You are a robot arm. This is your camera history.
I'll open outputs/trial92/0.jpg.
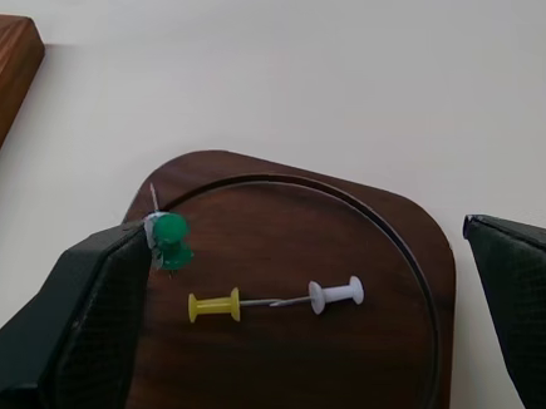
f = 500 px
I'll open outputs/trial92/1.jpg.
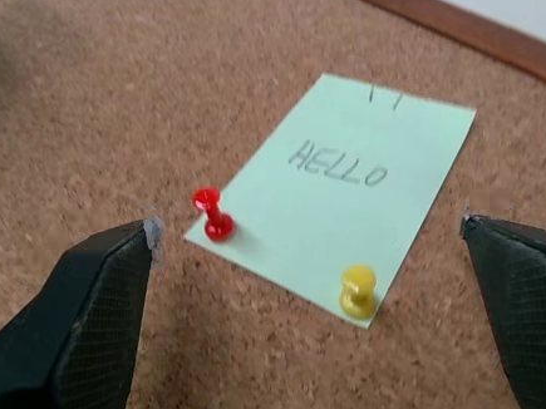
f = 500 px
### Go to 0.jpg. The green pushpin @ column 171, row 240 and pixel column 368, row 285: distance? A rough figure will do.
~6 centimetres

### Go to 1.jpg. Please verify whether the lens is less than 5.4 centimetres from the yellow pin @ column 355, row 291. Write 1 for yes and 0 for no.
0

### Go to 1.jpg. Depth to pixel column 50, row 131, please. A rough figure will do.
Pixel column 50, row 131 sits about 16 centimetres away.

